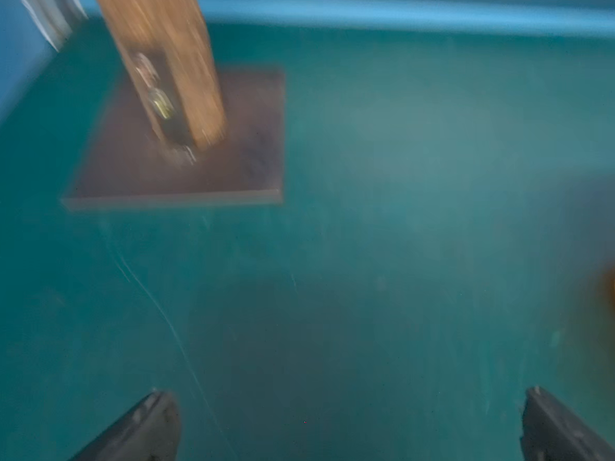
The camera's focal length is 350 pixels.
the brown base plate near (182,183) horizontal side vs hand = left
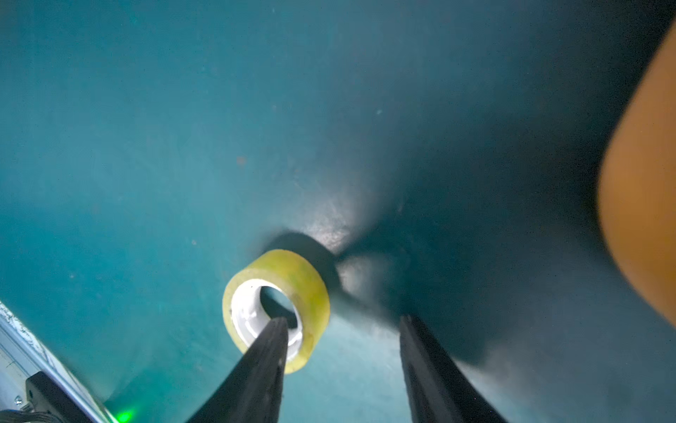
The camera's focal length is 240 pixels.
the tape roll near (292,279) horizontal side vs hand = left
